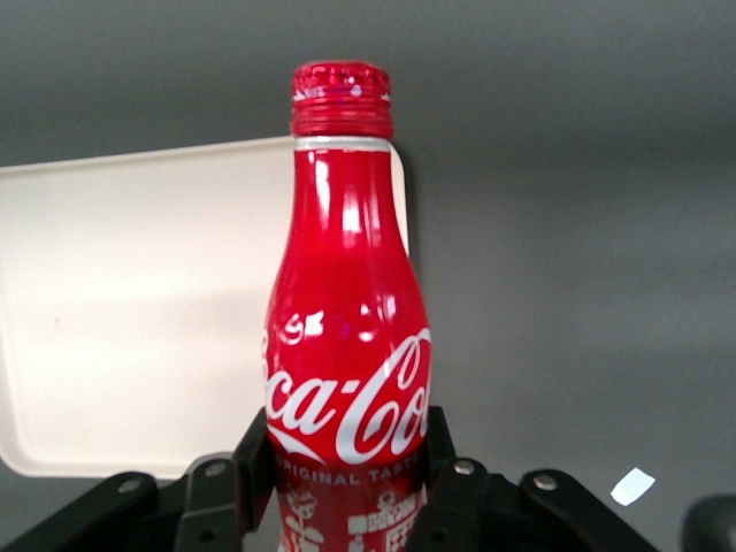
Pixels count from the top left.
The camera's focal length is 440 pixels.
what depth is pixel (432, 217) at 33.0 cm
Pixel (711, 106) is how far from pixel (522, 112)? 12.3 cm
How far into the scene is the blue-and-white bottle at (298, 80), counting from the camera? This photo doesn't show any blue-and-white bottle.
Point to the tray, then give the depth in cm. (128, 322), 37.3 cm
